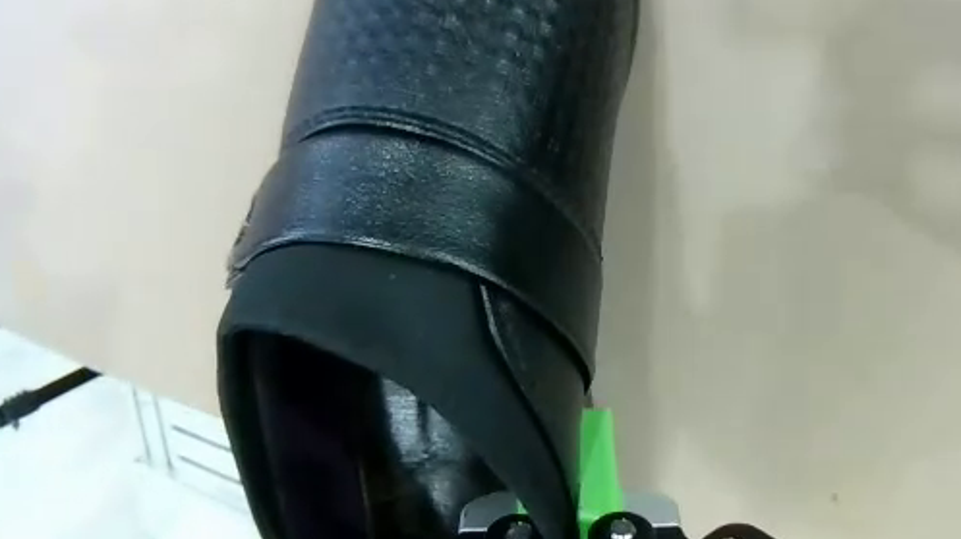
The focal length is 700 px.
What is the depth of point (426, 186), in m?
0.106
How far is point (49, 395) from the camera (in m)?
0.636
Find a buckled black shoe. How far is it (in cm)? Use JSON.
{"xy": [408, 333], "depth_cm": 9.7}
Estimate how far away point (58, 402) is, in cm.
66.3
